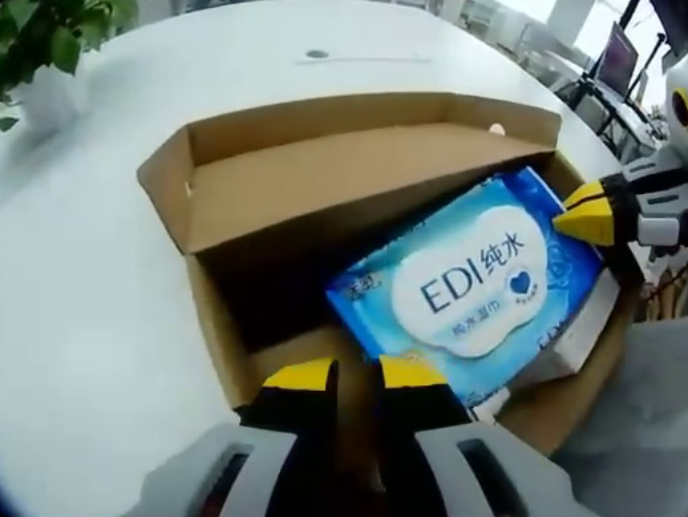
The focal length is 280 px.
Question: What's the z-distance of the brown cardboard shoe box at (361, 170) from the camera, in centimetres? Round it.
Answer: About 16 cm.

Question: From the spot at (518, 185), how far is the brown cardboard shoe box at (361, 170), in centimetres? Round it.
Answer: About 11 cm.

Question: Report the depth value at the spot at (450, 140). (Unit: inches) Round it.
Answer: About 9 in.

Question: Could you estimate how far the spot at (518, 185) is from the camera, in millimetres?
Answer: About 165 mm.

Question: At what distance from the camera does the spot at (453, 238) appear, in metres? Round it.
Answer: About 0.15 m.

